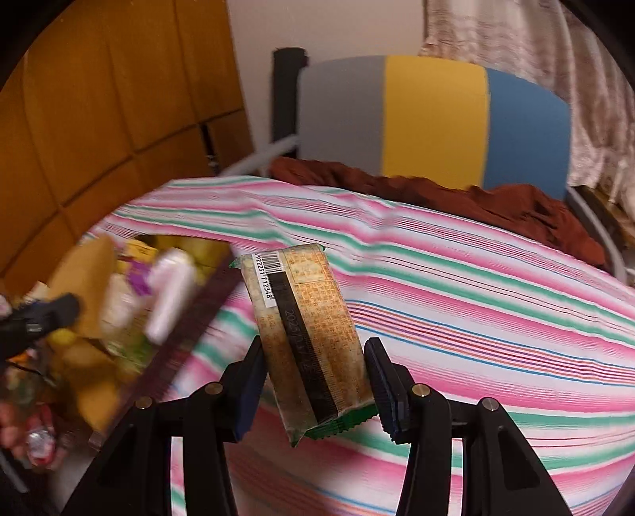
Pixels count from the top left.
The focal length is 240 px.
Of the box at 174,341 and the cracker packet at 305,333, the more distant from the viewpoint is the box.
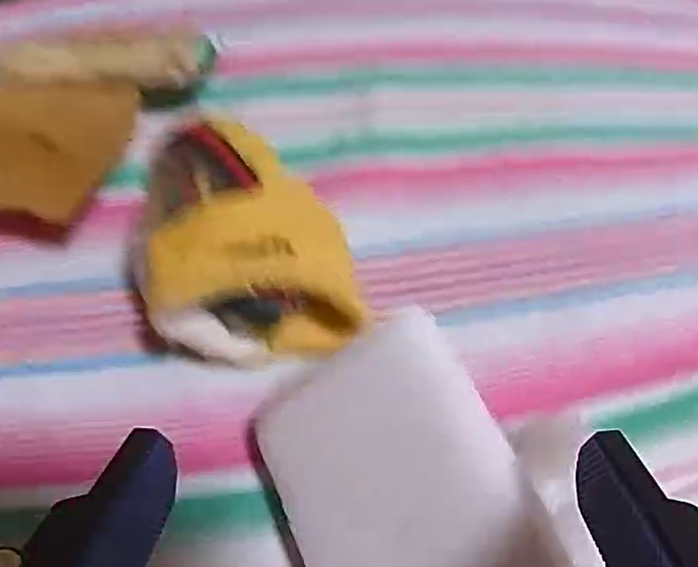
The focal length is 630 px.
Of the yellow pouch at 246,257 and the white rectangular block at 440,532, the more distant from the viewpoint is the yellow pouch.
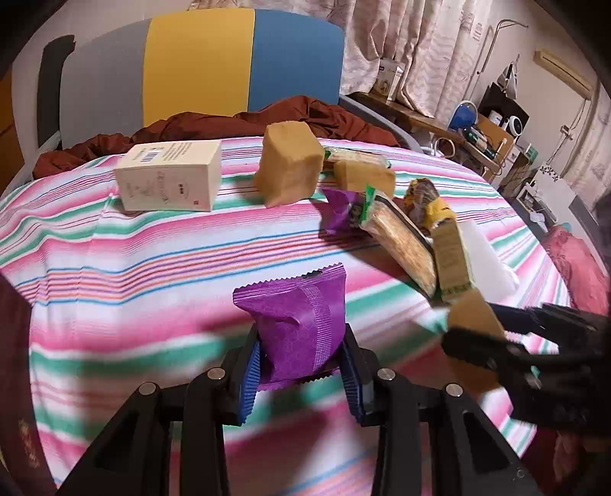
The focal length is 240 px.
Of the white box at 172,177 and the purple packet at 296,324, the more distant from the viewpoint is the white box.
